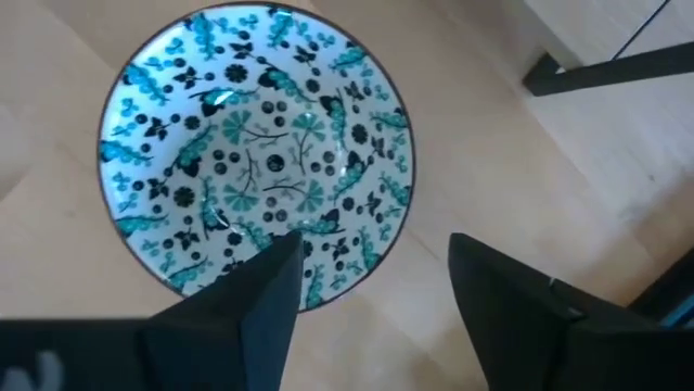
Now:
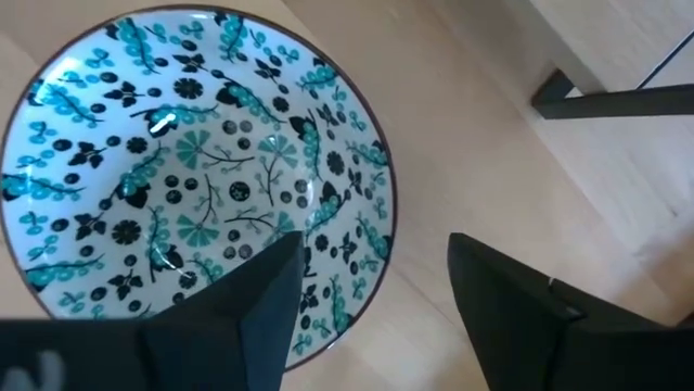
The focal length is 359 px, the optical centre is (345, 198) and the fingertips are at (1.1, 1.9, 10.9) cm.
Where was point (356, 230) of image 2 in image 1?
[379, 188]
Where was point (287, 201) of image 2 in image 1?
[317, 170]
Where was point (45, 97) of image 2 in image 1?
[134, 77]
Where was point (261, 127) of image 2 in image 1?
[295, 106]
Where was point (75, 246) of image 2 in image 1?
[149, 203]
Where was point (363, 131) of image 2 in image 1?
[387, 101]
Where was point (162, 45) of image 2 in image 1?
[223, 35]
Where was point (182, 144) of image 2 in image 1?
[227, 123]
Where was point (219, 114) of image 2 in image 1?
[259, 96]
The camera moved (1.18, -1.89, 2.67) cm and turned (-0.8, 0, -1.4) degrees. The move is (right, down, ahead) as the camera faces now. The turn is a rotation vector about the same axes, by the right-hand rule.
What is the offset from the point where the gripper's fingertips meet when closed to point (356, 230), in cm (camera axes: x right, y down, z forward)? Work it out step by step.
In image 1: (379, 188)
Lens distortion: small
With the camera's turn undone = (379, 188) rotated by (0.8, 0, 1.4) degrees = (379, 184)
Disparity in y = 184 - 230 = -46 px
Pixels from centre = 184 - 198 = -14 px
Depth = (focal length · move down - pixels from centre · move ahead) / disparity = (359 · (-1.89) - (-14) · 2.67) / (-46) = (-678.51 - (-37.38)) / (-46) = -641.13 / (-46) = 13.9 cm
Right of the camera = (x - centre x) · depth / focal length = (356 - 345) · 13.9 / 359 = 0.4 cm
Down from the camera = (y - centre y) · depth / focal length = (230 - 198) · 13.9 / 359 = 1.2 cm
Offset = (right, down, depth) - fingertips = (0.4, 1.2, 13.9) - (1.1, 1.9, 10.9) = (-0.7, -0.7, 3.0) cm
Between the fingers? no
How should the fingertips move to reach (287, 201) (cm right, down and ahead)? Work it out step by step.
In image 1: (317, 170)
Lens distortion: small
With the camera's turn undone = (317, 170) rotated by (0.8, 0, 1.4) degrees = (318, 164)
Disparity in y = 164 - 201 = -37 px
Pixels from centre = 164 - 198 = -34 px
Depth = (focal length · move down - pixels from centre · move ahead) / disparity = (359 · (-1.89) - (-34) · 2.67) / (-37) = (-678.51 - (-90.78)) / (-37) = -587.73 / (-37) = 15.9 cm
Right of the camera = (x - centre x) · depth / focal length = (287 - 345) · 15.9 / 359 = -2.6 cm
Down from the camera = (y - centre y) · depth / focal length = (201 - 198) · 15.9 / 359 = 0.1 cm
Offset = (right, down, depth) - fingertips = (-2.6, 0.1, 15.9) - (1.1, 1.9, 10.9) = (-3.7, -1.8, 5.0) cm
Between the fingers? no
